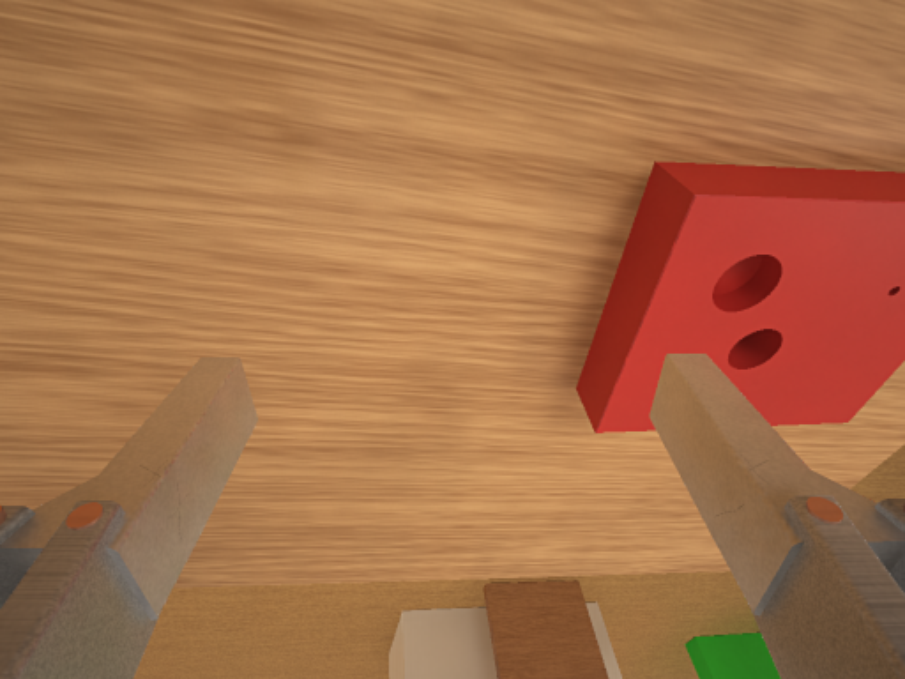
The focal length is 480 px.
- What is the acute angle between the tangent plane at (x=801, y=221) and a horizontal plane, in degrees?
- 0°
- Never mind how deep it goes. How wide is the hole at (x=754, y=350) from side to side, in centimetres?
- 2.2 centimeters
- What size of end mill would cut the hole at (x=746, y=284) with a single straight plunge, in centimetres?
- 2.5 centimeters
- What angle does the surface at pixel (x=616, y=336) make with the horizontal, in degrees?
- 90°
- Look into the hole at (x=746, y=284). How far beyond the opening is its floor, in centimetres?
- 1.2 centimeters
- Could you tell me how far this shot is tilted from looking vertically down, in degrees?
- 41°
